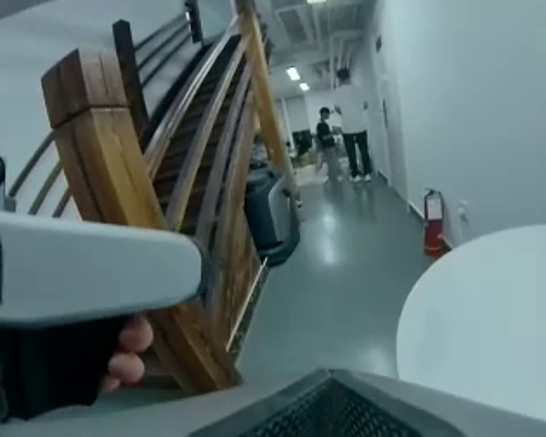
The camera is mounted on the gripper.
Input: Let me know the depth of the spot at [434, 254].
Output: 159.8 centimetres.
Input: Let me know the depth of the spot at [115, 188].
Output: 64.4 centimetres.
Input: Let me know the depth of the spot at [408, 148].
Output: 221.3 centimetres.
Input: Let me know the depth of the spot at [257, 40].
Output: 232.1 centimetres.
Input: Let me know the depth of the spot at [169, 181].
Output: 206.8 centimetres.
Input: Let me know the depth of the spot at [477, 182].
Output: 102.2 centimetres.
